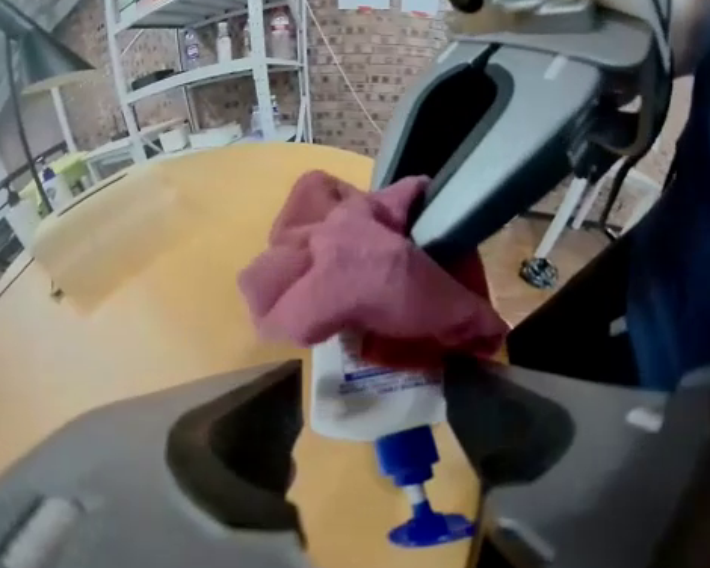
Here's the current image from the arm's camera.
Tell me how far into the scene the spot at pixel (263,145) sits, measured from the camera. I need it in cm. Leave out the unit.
53.4

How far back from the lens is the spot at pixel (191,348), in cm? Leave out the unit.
17.1

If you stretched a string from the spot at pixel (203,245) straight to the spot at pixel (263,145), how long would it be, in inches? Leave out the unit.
17.2

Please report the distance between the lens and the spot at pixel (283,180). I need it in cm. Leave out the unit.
37.1

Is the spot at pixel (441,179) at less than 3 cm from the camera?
no

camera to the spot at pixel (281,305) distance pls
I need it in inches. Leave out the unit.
2.8

